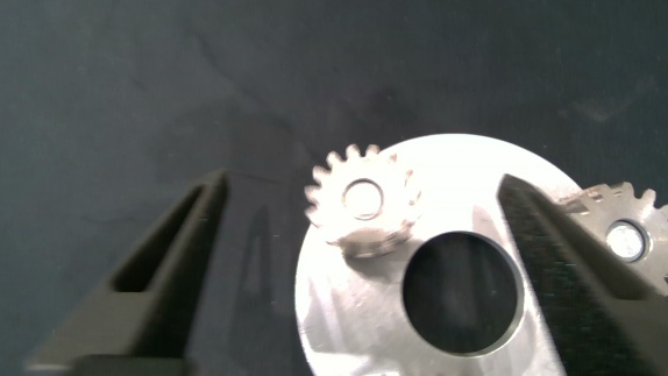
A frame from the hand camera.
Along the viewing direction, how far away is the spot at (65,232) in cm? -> approx. 17.3 cm
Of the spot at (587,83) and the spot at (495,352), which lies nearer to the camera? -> the spot at (495,352)
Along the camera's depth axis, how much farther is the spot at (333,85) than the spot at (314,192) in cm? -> approx. 4.1 cm
